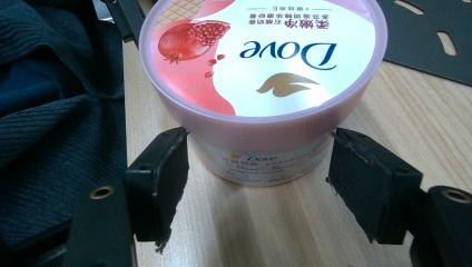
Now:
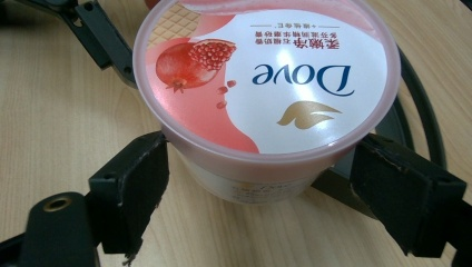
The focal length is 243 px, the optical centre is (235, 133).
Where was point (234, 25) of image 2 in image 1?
moved
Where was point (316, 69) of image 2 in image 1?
moved
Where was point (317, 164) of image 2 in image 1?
on the gripper
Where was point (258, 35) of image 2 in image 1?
moved
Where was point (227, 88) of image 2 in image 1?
moved
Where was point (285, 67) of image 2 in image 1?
moved
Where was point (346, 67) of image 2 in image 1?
moved
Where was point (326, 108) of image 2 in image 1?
moved
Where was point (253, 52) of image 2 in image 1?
moved
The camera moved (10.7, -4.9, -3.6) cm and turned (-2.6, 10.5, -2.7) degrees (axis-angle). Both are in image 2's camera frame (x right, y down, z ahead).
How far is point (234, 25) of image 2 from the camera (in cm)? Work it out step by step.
In image 1: it moved, so can't triangulate
Depth by eye ≈ 8.0 cm
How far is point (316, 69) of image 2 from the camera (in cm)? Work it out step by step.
In image 1: it moved, so can't triangulate
Depth by eye ≈ 7.2 cm
